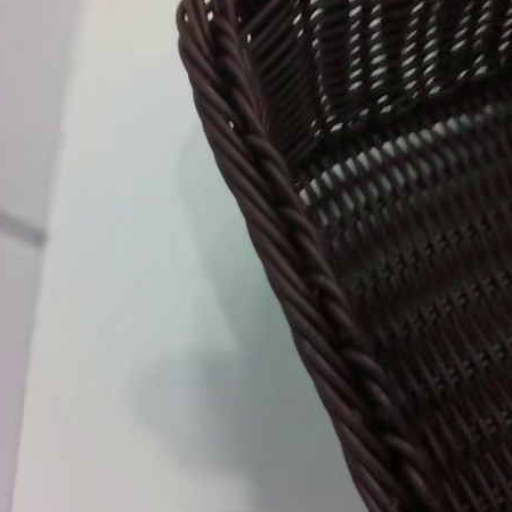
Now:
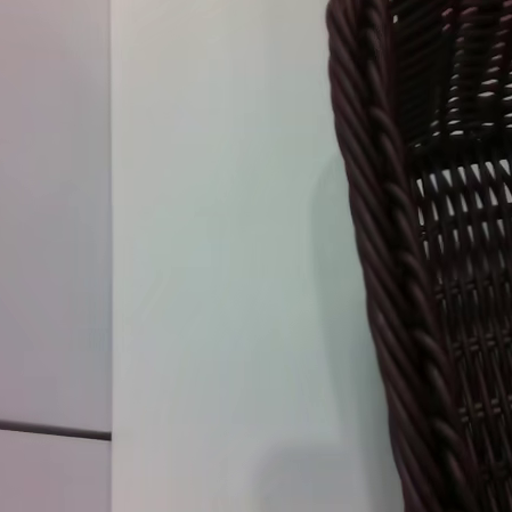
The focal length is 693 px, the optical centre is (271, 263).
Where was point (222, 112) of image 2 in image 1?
out of view
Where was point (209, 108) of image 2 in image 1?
out of view
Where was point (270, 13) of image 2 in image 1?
out of view
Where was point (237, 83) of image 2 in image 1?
out of view
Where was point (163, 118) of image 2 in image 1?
out of view
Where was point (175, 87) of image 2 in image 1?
out of view
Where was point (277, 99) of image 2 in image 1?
out of view
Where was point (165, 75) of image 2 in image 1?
out of view
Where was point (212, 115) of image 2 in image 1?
out of view
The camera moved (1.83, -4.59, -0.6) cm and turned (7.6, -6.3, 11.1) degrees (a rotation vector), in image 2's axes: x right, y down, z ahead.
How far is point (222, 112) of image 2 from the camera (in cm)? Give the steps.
Same point in image 1: out of view, so can't triangulate
Depth by eye ~ 41.4 cm
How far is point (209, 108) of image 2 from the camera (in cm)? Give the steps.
Same point in image 1: out of view, so can't triangulate
Depth by eye ~ 41.6 cm
